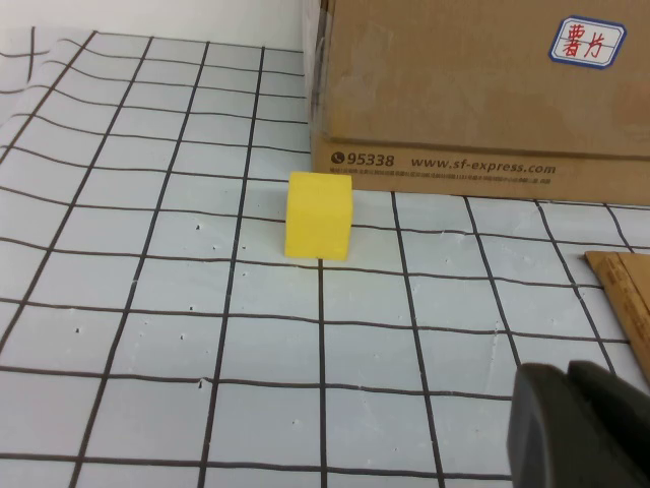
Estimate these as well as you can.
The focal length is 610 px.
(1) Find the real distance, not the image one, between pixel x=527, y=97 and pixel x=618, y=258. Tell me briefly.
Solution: Somewhere around 10.6 centimetres.
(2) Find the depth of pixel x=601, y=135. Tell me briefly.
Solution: About 37.7 centimetres.
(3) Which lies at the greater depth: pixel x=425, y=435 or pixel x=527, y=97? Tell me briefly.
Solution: The more distant is pixel x=527, y=97.
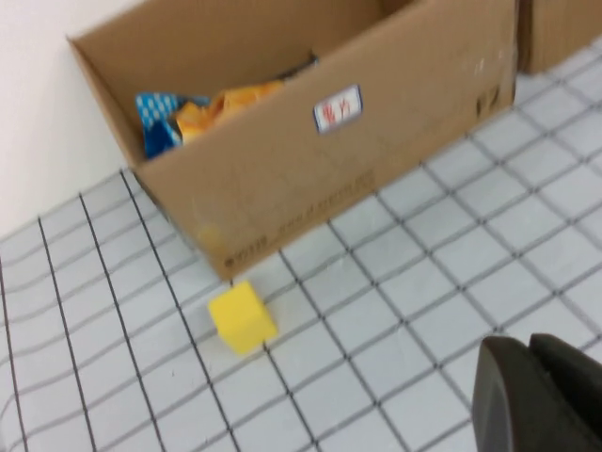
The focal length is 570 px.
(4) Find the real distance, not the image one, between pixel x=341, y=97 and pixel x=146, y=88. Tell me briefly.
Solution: Somewhere around 23.5 centimetres.
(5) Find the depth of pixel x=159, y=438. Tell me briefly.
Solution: About 41.3 centimetres.
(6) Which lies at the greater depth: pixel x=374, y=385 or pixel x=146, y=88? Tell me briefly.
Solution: The more distant is pixel x=146, y=88.
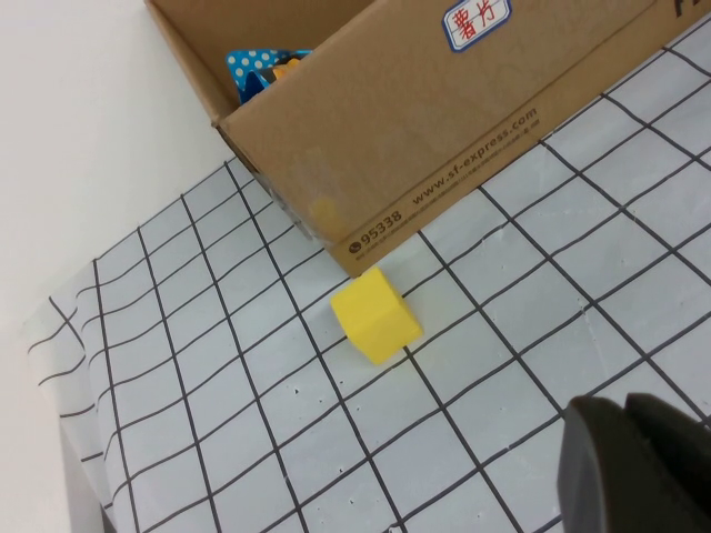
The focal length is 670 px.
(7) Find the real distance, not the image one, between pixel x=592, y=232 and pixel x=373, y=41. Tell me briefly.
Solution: Somewhere around 16.3 centimetres.
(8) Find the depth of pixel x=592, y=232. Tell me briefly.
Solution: About 38.2 centimetres.
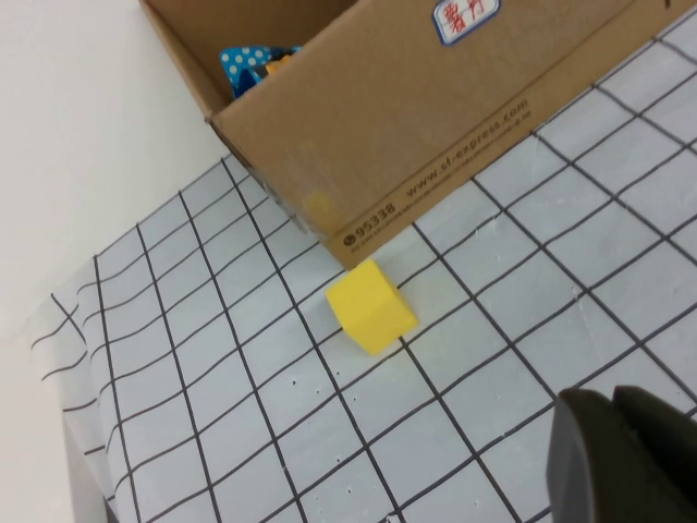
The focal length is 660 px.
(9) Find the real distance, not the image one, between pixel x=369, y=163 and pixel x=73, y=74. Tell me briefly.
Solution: Somewhere around 25.9 centimetres.
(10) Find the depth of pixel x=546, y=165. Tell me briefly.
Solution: About 41.3 centimetres.
